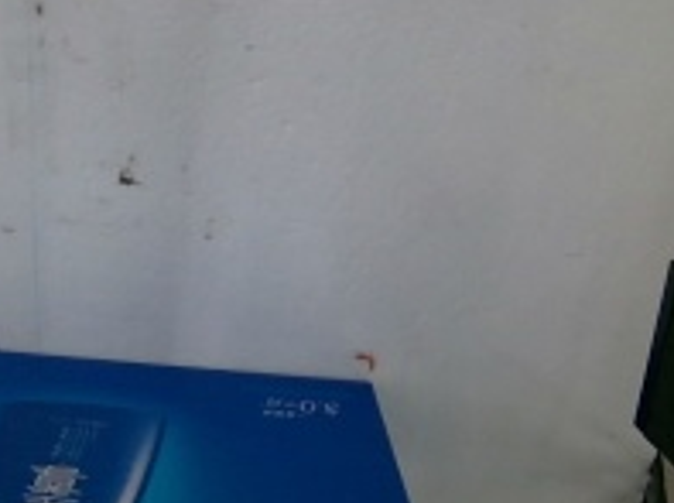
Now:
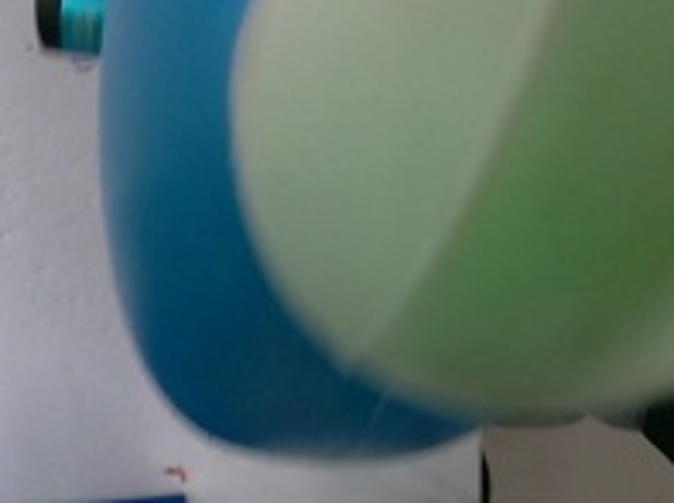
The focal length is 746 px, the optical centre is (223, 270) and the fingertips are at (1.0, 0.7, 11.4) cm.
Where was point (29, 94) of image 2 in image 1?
out of view
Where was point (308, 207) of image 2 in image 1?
out of view
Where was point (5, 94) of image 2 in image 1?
out of view
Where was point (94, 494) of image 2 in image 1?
[284, 366]
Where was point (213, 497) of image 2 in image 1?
[398, 390]
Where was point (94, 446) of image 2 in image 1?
[293, 316]
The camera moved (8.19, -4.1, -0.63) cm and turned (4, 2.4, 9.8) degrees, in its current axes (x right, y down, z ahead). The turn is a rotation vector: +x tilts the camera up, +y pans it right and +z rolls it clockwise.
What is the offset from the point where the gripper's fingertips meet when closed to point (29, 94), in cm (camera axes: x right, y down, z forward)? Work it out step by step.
In image 1: out of view, so can't triangulate
Depth ≈ 30.0 cm
Right of the camera = (x - centre x) · depth / focal length = (29 - 223) · 30.0 / 746 = -7.8 cm
Down from the camera = (y - centre y) · depth / focal length = (94 - 270) · 30.0 / 746 = -7.1 cm
Offset = (right, down, depth) - fingertips = (-7.8, -7.1, 30.0) - (1.0, 0.7, 11.4) = (-8.8, -7.8, 18.6) cm
If I closed now, would that point be between the fingertips? no
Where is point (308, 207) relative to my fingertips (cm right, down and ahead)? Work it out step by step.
In image 1: out of view, so can't triangulate
Depth ≈ 8.2 cm
Right of the camera = (x - centre x) · depth / focal length = (308 - 223) · 8.2 / 746 = 0.9 cm
Down from the camera = (y - centre y) · depth / focal length = (207 - 270) · 8.2 / 746 = -0.7 cm
Offset = (right, down, depth) - fingertips = (0.9, -0.7, 8.2) - (1.0, 0.7, 11.4) = (-0.1, -1.4, -3.2) cm
If I closed now, would that point be between the fingertips? no
